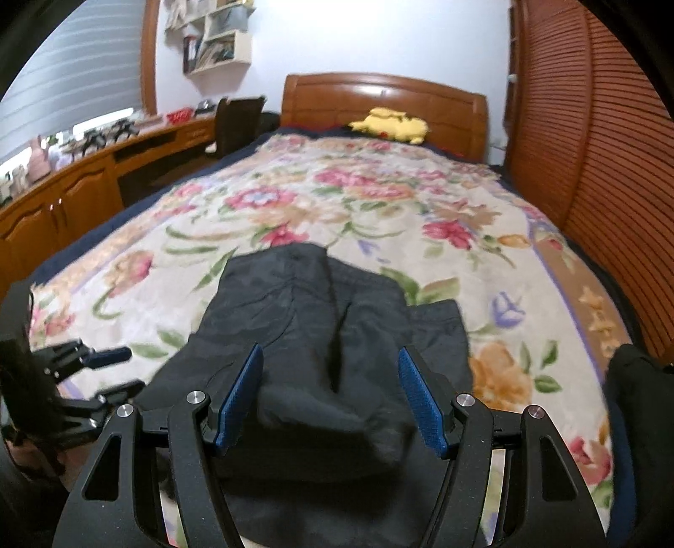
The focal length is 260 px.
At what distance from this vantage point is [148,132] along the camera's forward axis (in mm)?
1042

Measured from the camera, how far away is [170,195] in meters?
0.770

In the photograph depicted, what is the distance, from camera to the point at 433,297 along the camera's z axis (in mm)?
387

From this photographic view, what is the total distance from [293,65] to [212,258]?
1871mm

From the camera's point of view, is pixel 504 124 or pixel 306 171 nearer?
pixel 306 171

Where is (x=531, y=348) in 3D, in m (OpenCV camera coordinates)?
(0.306, 0.104, 0.295)

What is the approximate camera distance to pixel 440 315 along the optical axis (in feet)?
1.025

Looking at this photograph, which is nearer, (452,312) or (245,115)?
(452,312)

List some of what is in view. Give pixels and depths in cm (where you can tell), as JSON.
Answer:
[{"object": "dark chair", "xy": [237, 122], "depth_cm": 120.7}, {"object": "garment", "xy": [319, 337]}]

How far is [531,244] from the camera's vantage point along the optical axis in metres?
0.487

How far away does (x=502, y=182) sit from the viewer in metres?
1.049

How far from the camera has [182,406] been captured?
6.5 centimetres

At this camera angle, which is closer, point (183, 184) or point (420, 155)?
point (183, 184)

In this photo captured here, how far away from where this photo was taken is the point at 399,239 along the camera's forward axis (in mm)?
535

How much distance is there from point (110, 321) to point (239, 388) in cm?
41.3

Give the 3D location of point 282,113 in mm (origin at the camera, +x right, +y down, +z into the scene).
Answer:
(-347, -1231, 1623)

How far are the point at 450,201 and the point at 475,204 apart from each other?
0.300 ft

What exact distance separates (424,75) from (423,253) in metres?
1.657
